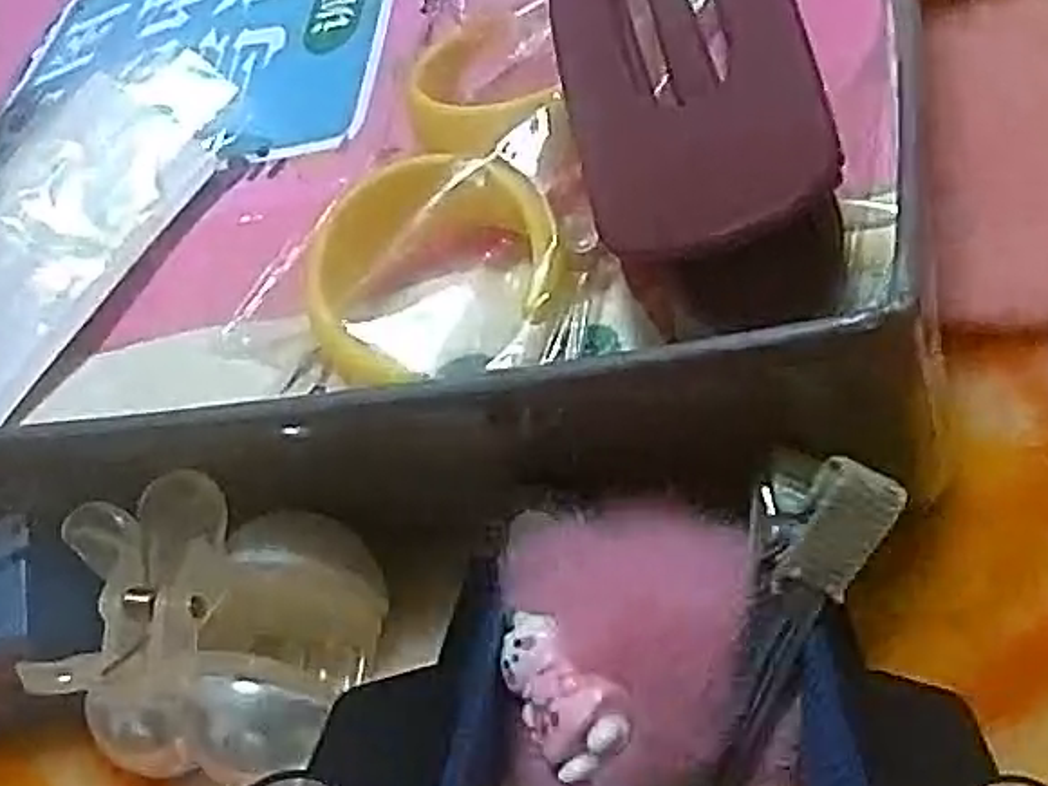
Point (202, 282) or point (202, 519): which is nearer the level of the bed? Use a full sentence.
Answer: Of point (202, 282) and point (202, 519), point (202, 282) is lower.
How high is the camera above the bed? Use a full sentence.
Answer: The camera is 12.0 centimetres above the bed.
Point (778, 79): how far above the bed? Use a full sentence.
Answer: Relative to the bed, the height of point (778, 79) is 2.5 centimetres.
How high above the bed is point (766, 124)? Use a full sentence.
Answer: Measured up from the bed, point (766, 124) is at 2.5 centimetres.
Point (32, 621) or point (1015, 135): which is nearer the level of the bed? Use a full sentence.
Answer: Of point (32, 621) and point (1015, 135), point (1015, 135) is lower.
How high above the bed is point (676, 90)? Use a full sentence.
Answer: Relative to the bed, the height of point (676, 90) is 2.4 centimetres.
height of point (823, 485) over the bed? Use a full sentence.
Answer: Relative to the bed, the height of point (823, 485) is 1.9 centimetres.
